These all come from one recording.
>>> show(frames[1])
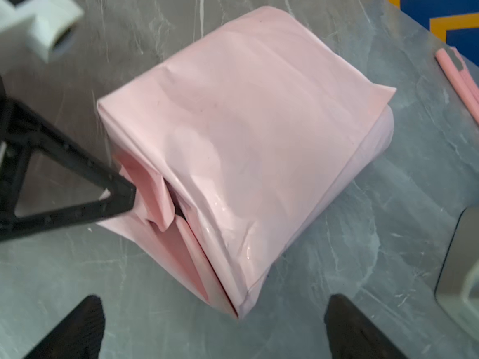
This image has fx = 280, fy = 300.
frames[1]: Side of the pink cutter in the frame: right.
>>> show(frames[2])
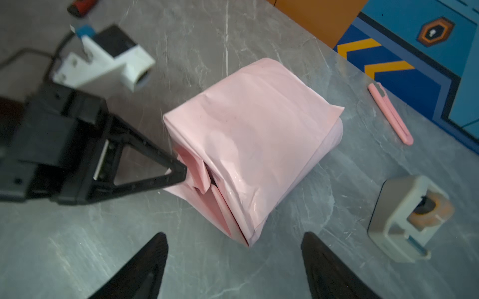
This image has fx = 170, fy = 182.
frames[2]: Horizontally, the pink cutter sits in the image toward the right.
